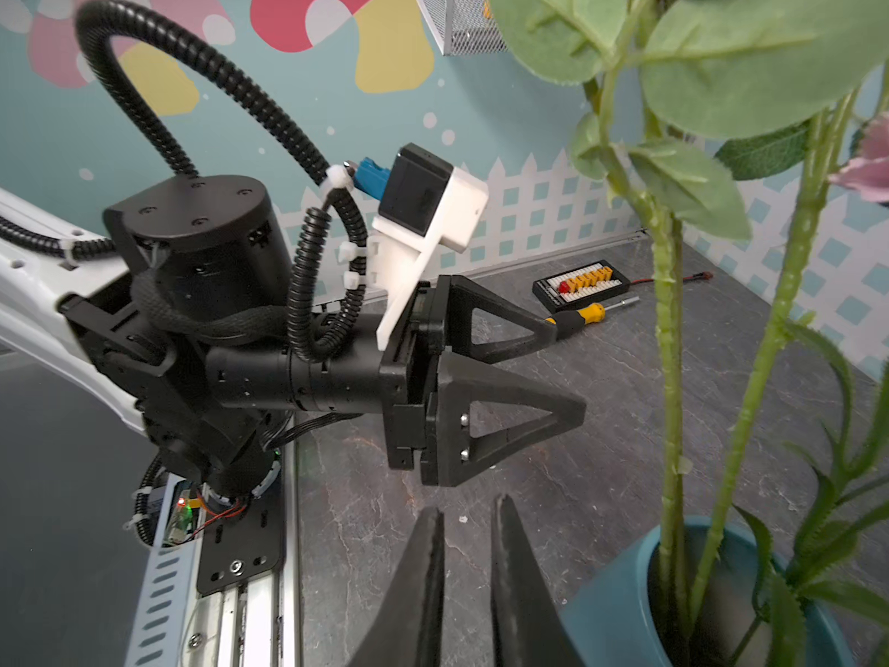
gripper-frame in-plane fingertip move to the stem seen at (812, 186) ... Right 10 centimetres, up 7 centimetres.
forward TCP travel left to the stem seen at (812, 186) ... 5 centimetres.
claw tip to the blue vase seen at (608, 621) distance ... 11 centimetres.
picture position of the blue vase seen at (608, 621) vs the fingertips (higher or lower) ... Lower.
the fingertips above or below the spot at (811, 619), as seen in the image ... Above.
